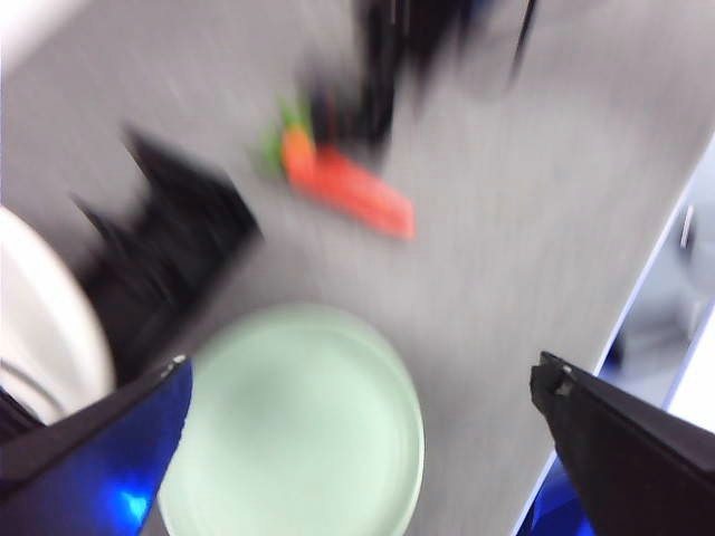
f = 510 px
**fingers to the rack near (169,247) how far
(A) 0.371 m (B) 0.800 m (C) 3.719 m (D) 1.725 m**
A

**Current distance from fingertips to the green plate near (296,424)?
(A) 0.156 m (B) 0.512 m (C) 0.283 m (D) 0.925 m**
C

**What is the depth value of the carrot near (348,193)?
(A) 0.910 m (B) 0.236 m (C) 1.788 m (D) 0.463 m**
D

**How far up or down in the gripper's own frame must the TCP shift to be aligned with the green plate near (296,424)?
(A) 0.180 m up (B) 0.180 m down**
B

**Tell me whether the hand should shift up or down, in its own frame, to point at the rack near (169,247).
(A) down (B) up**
A

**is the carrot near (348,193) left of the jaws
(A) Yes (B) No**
A

